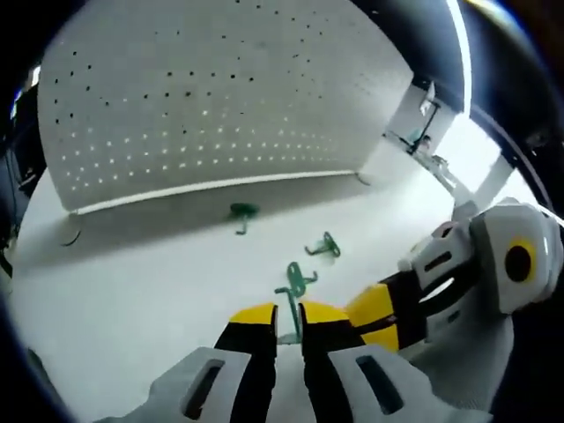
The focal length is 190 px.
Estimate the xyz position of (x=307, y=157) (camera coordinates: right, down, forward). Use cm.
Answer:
(4.5, -12.0, 36.8)

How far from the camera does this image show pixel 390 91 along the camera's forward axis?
325 mm

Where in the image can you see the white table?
[132,273]

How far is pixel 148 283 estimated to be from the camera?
155 millimetres

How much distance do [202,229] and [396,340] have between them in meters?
0.240

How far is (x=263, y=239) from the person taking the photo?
0.255 metres

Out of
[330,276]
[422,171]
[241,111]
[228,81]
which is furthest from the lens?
[422,171]

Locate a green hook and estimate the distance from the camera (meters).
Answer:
[293,283], 0.212 meters

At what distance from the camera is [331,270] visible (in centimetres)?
25.6

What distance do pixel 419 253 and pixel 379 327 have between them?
54 mm

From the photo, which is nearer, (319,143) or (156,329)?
(156,329)

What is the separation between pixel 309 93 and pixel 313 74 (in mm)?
35

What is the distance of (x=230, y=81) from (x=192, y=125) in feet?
0.239

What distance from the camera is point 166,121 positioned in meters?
0.169

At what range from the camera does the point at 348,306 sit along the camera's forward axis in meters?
0.102

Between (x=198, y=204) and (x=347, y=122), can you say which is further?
(x=347, y=122)

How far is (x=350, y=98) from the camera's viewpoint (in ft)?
0.964

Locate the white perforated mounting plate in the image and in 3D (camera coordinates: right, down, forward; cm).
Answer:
(220, 97), at (-7.9, -14.6, 18.8)

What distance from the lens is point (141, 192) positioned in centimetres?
21.5

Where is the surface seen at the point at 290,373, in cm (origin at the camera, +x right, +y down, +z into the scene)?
(0.5, 16.2, 14.3)
